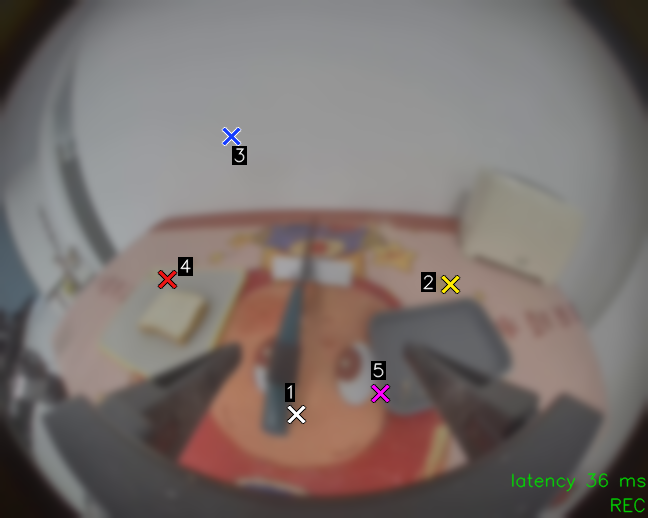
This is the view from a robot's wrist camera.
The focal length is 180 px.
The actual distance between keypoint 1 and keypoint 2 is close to 26.0 cm.
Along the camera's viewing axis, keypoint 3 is 36.1 cm out.
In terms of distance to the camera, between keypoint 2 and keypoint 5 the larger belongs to keypoint 2.
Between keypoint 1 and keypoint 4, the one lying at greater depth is keypoint 4.
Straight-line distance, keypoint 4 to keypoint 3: 37.3 cm.
